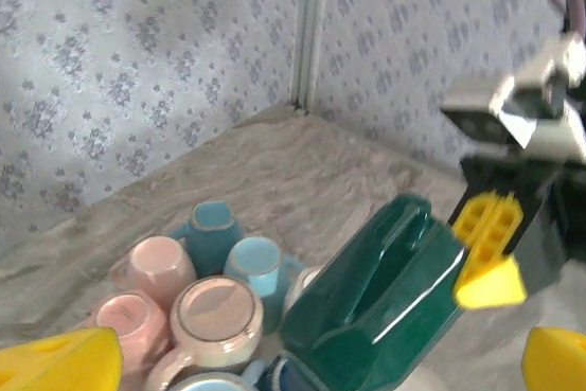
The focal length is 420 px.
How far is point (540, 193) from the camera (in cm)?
23.1
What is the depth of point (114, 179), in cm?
65.0
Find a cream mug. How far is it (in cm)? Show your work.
Position in the image: (217, 314)
Opposite edges: (172, 335), (247, 361)
Apparent span = sqrt((247 - 172)^2 + (361 - 335)^2) = 79 px
Real span ≈ 7.5 cm
Depth = focal length * real span / apparent span = 420 * 7.5 / 79 = 39.9 cm
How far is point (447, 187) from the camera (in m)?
0.77
